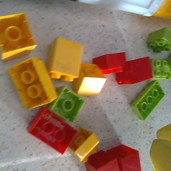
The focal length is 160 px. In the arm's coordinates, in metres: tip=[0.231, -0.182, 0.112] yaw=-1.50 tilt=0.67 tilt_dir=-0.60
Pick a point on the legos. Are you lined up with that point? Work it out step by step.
Legos: at (67, 103)
Spot straight below the gripper: (39, 123)
Offset right in the picture: about 0.034 m
Offset up in the picture: about 0.021 m
Picture right, in the arm's axes = (cos(yaw), sin(yaw)) = (cos(-1.50), sin(-1.50)) = (0.071, -0.997)
Picture up, in the arm's axes = (-sin(yaw), cos(yaw)) = (0.997, 0.071)
Move = offset right * picture right + offset up * picture up = 0.034 * (0.071, -0.997) + 0.021 * (0.997, 0.071) = (0.023, -0.032) m
Target = tip + move = (0.231, -0.182) + (0.023, -0.032) = (0.254, -0.214) m
Distance to move = sqrt(0.023^2 + (-0.032)^2) = 0.039 m
Lined up (within 0.02 m)? 0.039 >= 0.02, so no
